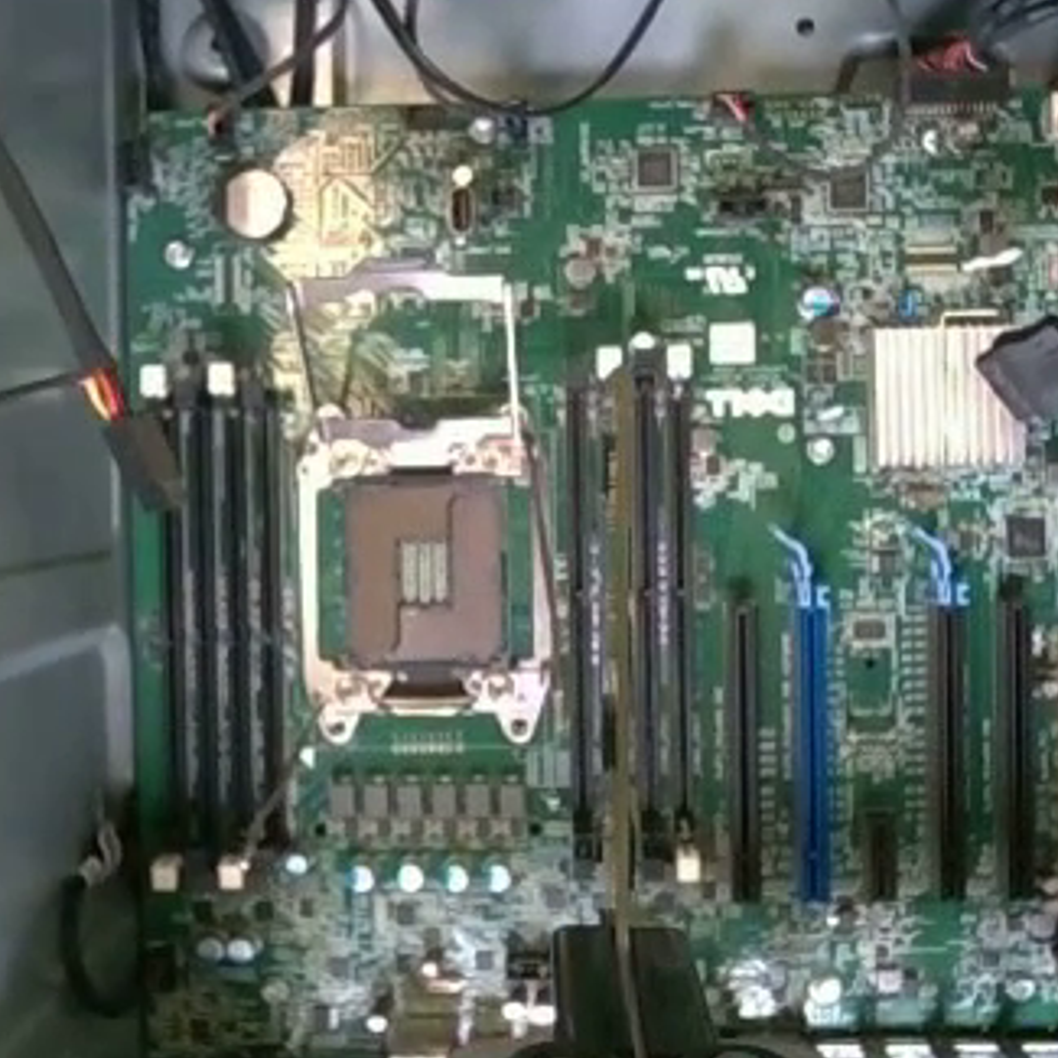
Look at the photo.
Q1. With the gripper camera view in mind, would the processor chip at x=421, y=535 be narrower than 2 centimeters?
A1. No.

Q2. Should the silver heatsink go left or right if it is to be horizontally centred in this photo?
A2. Left.

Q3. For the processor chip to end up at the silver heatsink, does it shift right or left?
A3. Right.

